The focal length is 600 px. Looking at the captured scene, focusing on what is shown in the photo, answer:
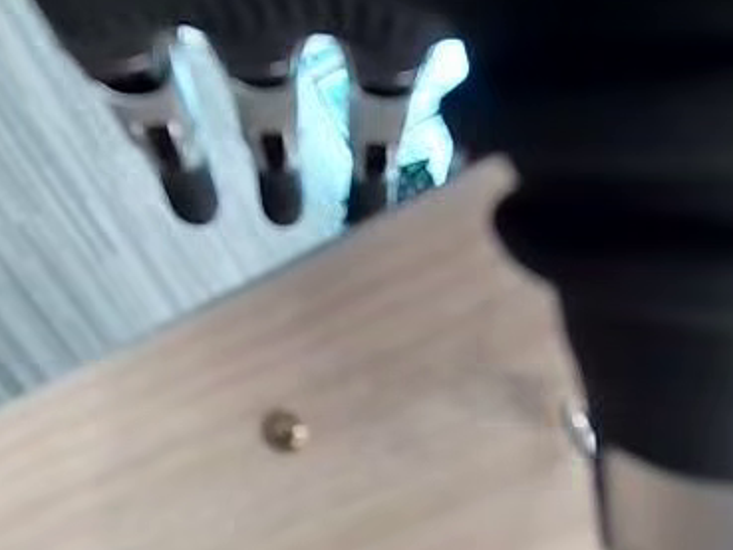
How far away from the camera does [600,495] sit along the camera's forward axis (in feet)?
0.189

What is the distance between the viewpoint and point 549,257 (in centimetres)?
4.9

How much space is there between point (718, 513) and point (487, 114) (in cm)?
3.8

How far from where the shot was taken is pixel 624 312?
0.150 feet

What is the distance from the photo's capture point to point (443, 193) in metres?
0.103

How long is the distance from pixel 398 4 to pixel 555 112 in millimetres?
19

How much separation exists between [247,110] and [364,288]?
0.136ft

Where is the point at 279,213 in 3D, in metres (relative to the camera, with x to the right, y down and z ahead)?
(-0.023, -0.016, 0.161)

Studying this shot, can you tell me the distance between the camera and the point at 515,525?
0.236 feet

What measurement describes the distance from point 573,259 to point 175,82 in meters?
0.087

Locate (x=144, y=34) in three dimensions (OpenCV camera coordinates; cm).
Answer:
(-2.8, -3.0, 7.9)

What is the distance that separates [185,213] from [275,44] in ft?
0.334

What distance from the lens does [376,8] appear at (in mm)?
58

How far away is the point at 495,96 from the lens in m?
0.047

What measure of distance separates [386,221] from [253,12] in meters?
0.045

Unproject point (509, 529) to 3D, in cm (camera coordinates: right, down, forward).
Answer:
(1.8, 3.2, 7.2)

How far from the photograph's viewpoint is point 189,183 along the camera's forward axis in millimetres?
143

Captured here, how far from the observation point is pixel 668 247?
1.66 inches
